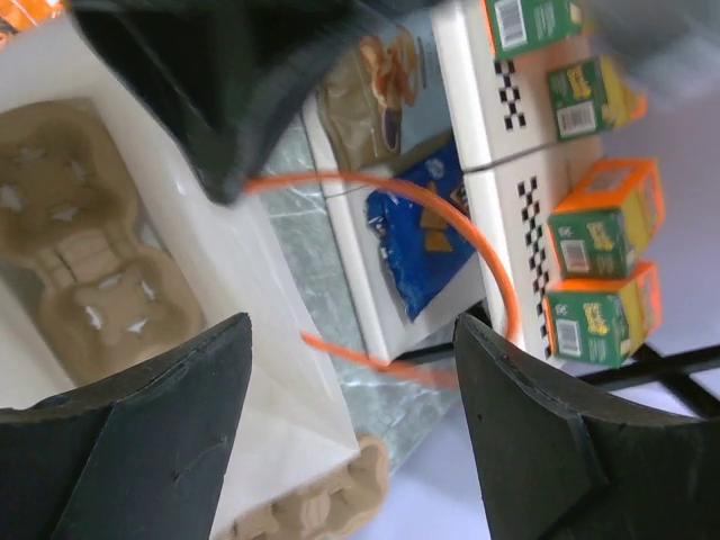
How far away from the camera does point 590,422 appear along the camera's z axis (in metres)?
0.060

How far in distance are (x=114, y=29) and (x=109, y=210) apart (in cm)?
28.2

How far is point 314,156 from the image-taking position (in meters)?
0.526

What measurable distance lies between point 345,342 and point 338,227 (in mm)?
148

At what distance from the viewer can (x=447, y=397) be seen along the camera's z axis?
0.712 metres

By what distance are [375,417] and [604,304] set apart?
338mm

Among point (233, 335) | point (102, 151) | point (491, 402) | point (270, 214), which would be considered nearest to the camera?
point (491, 402)

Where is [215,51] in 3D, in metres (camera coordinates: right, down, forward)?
(-0.039, -0.055, 0.112)

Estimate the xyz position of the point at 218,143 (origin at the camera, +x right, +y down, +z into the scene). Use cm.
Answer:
(-4.8, -4.0, 14.2)

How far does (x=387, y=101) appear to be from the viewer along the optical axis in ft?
1.696

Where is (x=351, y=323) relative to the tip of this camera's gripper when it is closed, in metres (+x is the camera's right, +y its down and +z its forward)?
(-0.017, 0.054, 0.427)

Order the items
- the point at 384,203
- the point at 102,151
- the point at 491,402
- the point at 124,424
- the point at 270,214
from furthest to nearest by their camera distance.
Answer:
the point at 384,203 → the point at 270,214 → the point at 102,151 → the point at 491,402 → the point at 124,424

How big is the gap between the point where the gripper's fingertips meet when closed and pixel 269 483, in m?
0.111

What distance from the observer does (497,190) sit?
1.260 ft

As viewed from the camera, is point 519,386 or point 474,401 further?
point 474,401

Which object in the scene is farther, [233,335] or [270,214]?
[270,214]

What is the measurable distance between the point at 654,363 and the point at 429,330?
281 mm

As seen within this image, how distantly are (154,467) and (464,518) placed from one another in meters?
0.597

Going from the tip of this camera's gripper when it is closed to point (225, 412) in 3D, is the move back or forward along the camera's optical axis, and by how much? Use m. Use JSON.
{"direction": "back", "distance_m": 0.028}

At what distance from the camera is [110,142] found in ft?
1.159

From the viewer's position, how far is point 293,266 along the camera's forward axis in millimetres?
517

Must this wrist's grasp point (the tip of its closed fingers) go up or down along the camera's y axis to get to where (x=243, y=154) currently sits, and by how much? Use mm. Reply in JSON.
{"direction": "up", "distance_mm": 54}

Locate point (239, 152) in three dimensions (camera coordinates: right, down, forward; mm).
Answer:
(-41, -36, 139)

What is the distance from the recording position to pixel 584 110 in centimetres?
42.6

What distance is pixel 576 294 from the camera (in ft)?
1.402

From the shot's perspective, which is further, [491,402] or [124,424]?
[491,402]

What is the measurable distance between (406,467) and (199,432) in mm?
632
